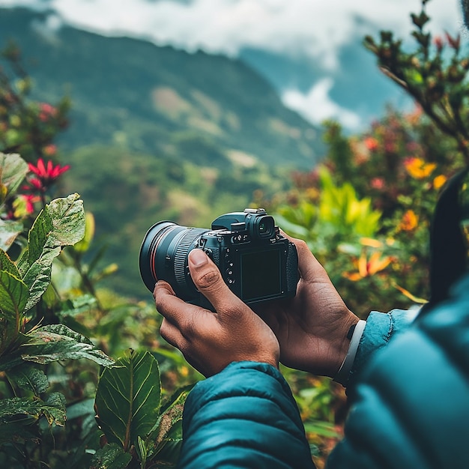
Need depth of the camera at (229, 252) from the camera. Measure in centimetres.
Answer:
~95 cm.
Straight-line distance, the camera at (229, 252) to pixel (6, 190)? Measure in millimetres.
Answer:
~266 mm.
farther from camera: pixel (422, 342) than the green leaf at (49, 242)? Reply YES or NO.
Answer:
NO.
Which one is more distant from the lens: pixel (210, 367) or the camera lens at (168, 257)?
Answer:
The camera lens at (168, 257).
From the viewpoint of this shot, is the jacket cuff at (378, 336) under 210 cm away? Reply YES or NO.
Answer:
YES.
